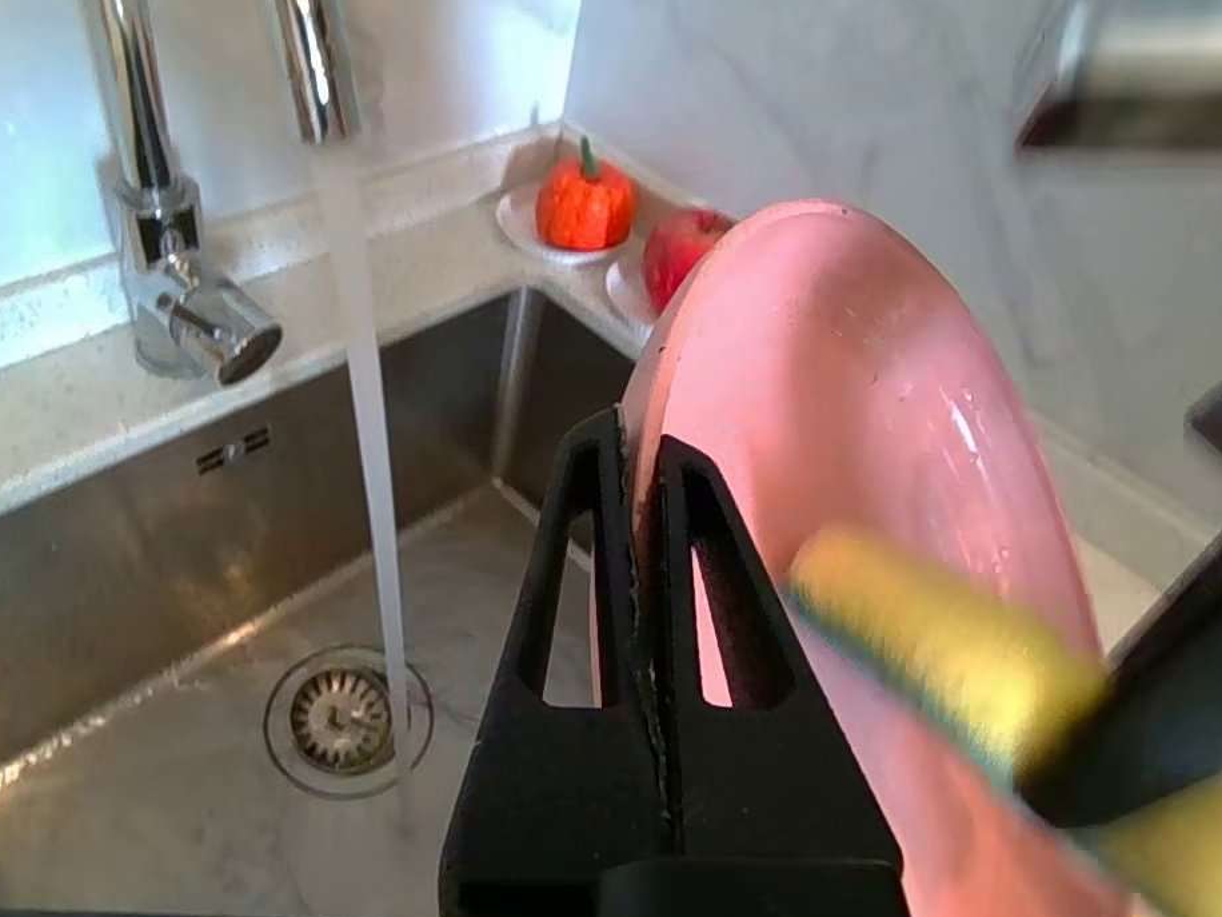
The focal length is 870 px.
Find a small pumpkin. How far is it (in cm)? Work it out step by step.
Position in the image: (587, 198)
Edges: (550, 244), (620, 171)
Apparent size = √((620 − 550)² + (244 − 171)²) = 101 px
Actual size ≈ 7.7 cm
Distance = focal length × actual size / apparent size = 870 × 7.7 / 101 = 66.3 cm
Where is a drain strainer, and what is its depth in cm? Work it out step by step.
Position in the image: (332, 734)
Edges: (349, 646), (349, 797)
Apparent size = 797 − 646 = 151 px
Actual size ≈ 11.8 cm
Distance = focal length × actual size / apparent size = 870 × 11.8 / 151 = 68.0 cm
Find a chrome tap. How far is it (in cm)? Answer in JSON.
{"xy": [207, 331], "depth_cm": 44.4}
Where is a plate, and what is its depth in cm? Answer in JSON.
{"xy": [516, 211], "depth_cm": 69.8}
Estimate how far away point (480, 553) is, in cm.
77.3
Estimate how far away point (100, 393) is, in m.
0.513
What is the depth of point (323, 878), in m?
0.584
